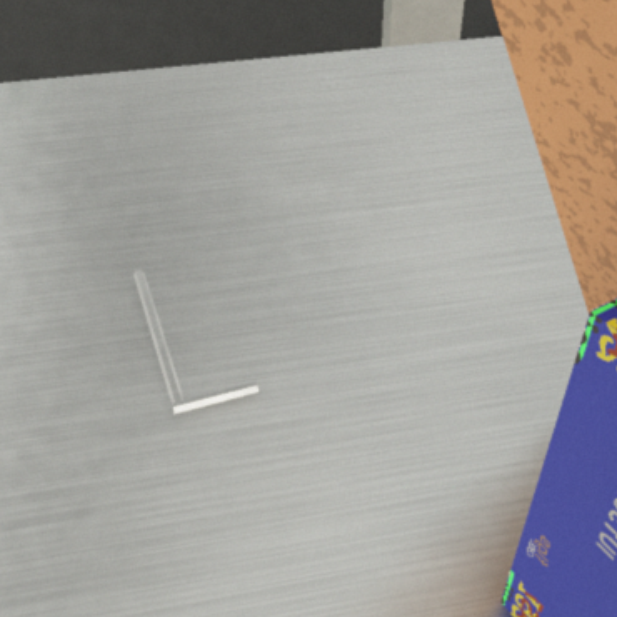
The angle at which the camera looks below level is 41°.
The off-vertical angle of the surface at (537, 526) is 0°.
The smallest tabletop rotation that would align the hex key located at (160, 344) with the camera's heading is 18°.
